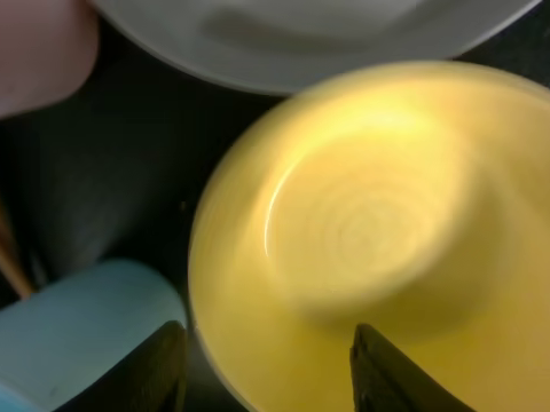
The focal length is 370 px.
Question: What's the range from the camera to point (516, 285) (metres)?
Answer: Approximately 0.122 m.

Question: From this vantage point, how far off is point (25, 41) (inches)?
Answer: Approximately 3.8 in.

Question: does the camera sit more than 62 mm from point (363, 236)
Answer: Yes.

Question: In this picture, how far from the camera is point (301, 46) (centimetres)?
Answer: Approximately 13.0 cm.

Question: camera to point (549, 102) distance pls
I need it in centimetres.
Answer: Approximately 8.4 cm.

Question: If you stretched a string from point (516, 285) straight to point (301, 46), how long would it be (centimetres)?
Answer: Approximately 10.7 cm.

